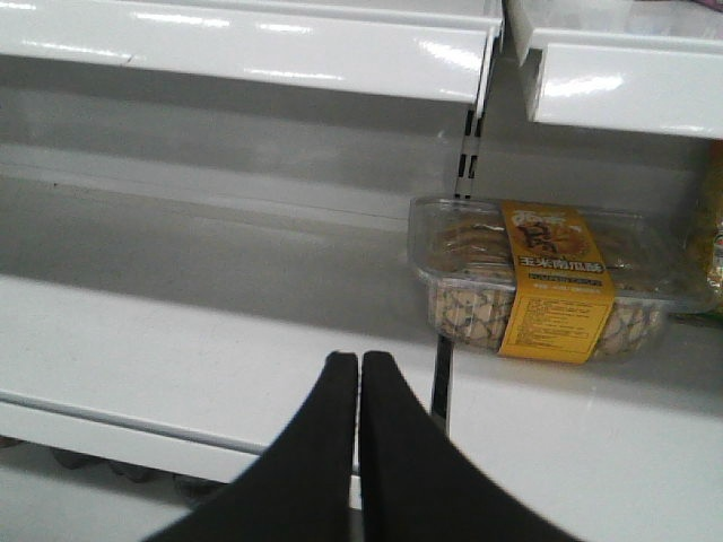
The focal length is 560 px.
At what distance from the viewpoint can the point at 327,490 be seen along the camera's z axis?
0.07 meters

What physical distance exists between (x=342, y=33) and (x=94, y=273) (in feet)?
1.50

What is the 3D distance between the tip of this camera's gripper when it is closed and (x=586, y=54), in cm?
15.2

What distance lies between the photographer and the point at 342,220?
2.268ft

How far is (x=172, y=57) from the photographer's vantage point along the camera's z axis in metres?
0.25

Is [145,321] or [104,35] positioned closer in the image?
[104,35]

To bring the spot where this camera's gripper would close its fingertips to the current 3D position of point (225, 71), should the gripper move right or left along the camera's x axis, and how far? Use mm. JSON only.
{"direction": "left", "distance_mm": 61}

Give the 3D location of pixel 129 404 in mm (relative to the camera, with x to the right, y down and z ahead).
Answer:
(-179, 117, 434)

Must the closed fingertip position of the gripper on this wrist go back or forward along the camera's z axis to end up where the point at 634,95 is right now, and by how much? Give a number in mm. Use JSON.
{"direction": "forward", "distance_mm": 80}

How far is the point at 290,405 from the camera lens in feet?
1.44

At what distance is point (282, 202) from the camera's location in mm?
698

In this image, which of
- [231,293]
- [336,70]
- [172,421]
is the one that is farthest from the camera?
[231,293]

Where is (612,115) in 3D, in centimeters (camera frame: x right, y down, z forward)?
(9.1, -5.0, 20.3)

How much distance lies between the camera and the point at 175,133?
680mm

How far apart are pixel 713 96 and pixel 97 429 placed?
0.43 meters

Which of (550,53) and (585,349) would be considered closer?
(550,53)

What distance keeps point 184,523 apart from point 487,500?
3.4 centimetres

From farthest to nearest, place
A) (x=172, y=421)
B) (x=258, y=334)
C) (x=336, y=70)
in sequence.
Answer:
(x=258, y=334)
(x=172, y=421)
(x=336, y=70)

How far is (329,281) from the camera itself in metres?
0.59

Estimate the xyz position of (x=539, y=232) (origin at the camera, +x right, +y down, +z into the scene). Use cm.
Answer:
(15.9, -2.0, 49.9)

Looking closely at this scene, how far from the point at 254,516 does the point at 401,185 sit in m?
0.60

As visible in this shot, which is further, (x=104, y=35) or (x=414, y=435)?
(x=104, y=35)

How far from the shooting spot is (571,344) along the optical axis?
1.522ft

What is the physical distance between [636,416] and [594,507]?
10.2 centimetres

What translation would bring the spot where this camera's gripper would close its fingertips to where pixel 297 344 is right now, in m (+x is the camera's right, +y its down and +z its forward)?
(-0.057, 0.052, 0.380)

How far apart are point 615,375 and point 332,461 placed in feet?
1.53

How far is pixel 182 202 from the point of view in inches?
28.65
